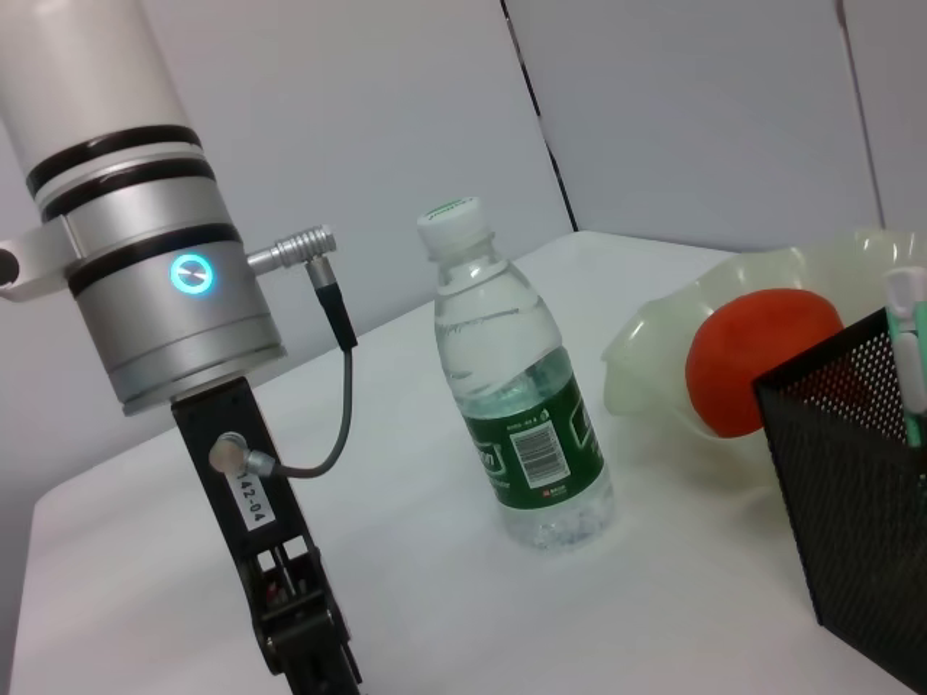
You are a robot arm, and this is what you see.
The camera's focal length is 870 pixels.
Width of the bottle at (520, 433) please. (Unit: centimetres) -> 5.7 cm.
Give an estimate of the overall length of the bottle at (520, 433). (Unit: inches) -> 7.0 in.
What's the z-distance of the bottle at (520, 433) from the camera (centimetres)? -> 41.1 cm.
